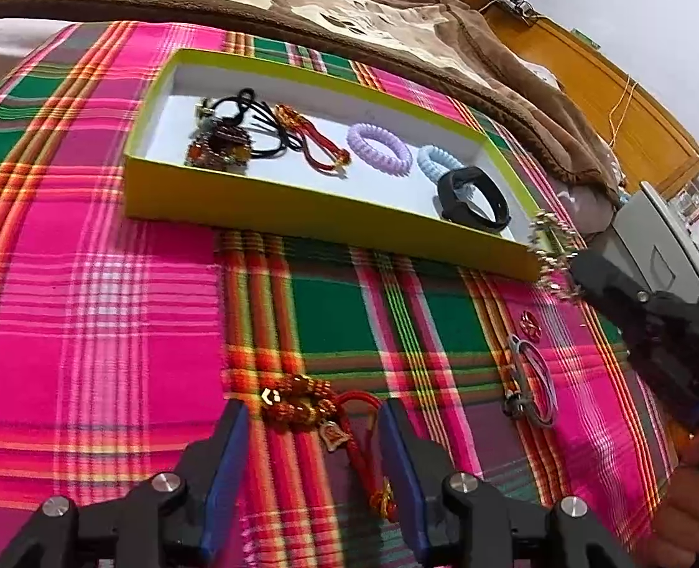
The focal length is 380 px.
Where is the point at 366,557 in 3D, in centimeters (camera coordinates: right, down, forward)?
(0.8, 9.7, 11.1)

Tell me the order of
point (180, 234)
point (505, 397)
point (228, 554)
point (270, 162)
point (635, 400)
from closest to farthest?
point (228, 554), point (180, 234), point (505, 397), point (270, 162), point (635, 400)

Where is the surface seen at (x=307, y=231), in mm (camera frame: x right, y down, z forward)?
(-20, -26, 185)

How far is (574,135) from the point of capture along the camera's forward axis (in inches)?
33.35

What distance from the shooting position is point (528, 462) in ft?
0.551

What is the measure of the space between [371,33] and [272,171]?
34.98 inches

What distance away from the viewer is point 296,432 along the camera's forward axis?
0.430ft

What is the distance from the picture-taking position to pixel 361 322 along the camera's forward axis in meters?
0.175

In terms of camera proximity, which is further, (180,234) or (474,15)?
(474,15)

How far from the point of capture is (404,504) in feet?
0.266

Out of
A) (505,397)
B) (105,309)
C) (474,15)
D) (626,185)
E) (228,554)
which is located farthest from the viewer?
(474,15)

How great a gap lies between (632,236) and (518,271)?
862mm

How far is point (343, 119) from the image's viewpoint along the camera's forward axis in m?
0.286

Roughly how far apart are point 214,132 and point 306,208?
0.069 m

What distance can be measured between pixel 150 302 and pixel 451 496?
12.5 centimetres

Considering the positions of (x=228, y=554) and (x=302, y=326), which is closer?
(x=228, y=554)

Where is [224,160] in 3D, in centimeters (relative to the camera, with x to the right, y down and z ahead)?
(-6.2, -6.4, 18.0)

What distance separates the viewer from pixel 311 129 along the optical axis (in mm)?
250

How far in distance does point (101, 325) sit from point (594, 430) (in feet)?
0.941

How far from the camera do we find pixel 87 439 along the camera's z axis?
96mm

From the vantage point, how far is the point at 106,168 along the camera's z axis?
0.164m

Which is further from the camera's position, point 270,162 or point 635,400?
point 635,400

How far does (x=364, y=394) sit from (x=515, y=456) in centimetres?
9.3
